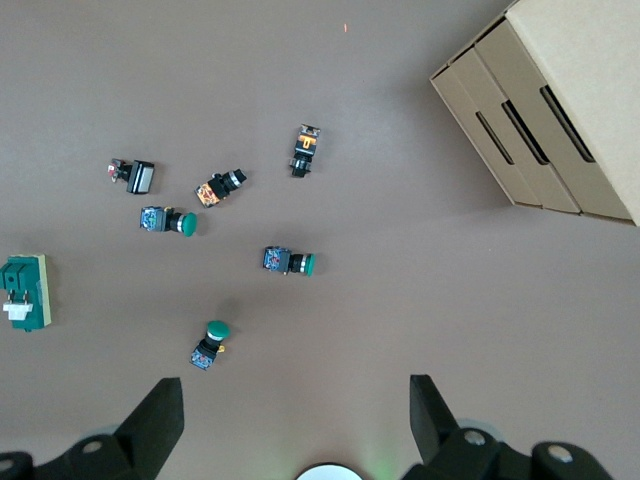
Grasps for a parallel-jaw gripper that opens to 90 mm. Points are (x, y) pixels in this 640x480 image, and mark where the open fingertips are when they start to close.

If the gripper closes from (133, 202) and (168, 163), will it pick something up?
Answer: No

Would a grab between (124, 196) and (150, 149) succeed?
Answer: Yes

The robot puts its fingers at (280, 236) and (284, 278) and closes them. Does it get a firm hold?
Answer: Yes

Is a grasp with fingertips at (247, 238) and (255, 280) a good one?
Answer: No

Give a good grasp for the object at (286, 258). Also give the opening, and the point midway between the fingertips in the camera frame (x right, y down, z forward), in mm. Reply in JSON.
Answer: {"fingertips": [[286, 275], [292, 242]], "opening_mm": 55, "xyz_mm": [-53, 28, 629]}

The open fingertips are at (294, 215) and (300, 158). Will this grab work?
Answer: No

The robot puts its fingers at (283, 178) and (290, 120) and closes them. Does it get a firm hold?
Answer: No

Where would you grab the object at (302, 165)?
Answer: [[289, 148], [320, 157]]

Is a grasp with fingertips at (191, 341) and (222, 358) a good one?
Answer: Yes

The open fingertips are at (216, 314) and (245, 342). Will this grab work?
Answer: No

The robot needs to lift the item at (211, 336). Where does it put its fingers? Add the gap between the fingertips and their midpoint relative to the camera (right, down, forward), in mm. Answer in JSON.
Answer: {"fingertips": [[199, 329], [227, 357]], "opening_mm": 68, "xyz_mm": [-184, 173, 654]}

